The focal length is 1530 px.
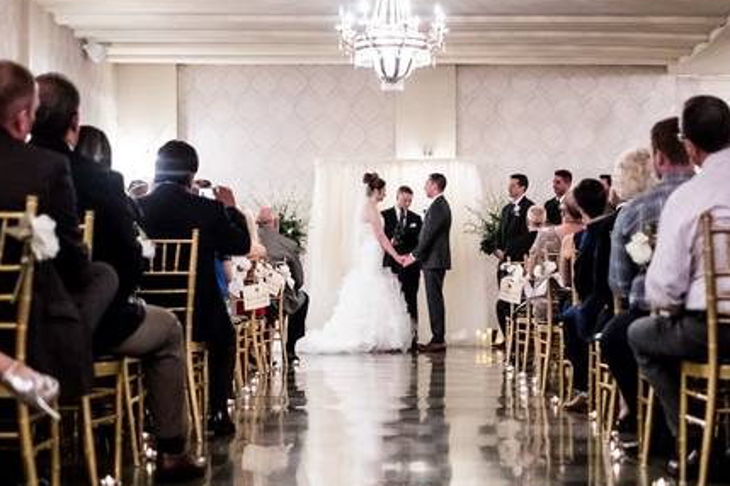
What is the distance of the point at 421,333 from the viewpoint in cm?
1640

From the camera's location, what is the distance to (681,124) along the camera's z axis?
5.63m

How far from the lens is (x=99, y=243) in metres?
5.21

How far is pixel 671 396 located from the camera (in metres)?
5.44

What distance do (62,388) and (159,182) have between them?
2.49 m

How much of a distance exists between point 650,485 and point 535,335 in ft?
15.4

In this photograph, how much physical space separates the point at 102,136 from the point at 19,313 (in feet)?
6.56

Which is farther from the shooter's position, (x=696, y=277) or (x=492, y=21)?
(x=492, y=21)

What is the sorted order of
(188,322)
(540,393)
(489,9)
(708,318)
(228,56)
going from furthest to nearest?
(228,56) → (489,9) → (540,393) → (188,322) → (708,318)

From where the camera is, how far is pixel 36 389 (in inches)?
145

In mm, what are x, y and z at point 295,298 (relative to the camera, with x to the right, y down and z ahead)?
(-561, 447, 12337)

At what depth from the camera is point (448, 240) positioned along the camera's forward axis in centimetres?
1490

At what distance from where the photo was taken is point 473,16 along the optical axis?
13593 mm

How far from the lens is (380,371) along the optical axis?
38.6 ft

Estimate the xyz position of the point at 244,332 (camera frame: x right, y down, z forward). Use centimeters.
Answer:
(-75, 56, 957)

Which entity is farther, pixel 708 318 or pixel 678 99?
pixel 678 99

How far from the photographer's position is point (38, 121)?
16.6 ft

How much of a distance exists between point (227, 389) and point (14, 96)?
9.01ft

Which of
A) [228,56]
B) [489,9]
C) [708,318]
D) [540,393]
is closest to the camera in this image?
[708,318]

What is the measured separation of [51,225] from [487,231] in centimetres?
1145

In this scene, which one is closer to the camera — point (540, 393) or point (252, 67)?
point (540, 393)

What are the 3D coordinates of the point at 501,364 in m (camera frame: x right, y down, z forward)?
(1.14, 1.02, 12.76)

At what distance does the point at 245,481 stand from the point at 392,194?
37.3 feet
